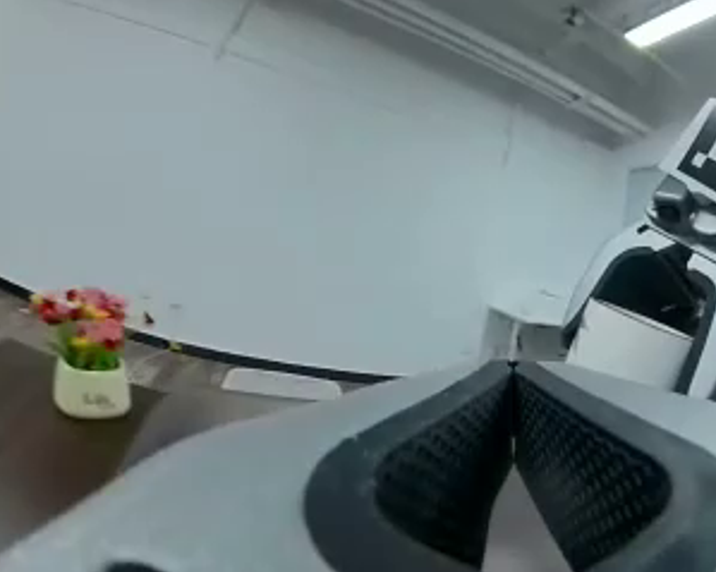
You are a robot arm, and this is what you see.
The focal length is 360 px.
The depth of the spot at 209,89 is 8.1 ft.
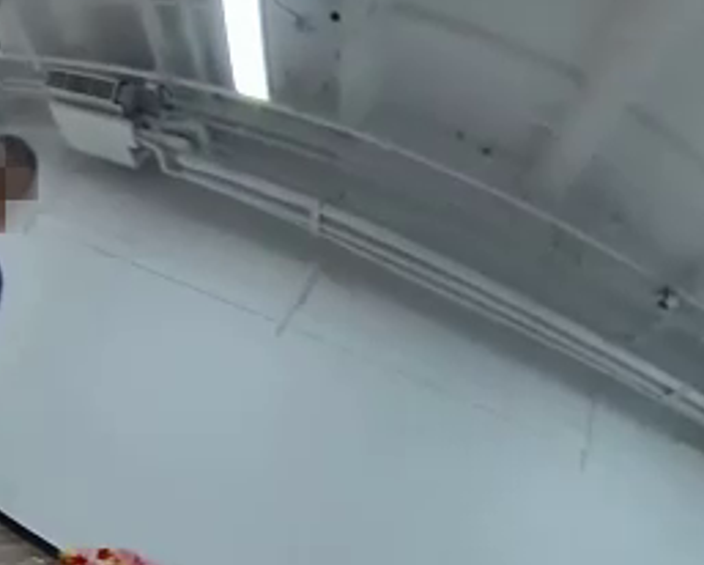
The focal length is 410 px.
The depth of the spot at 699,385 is 8.6 ft.
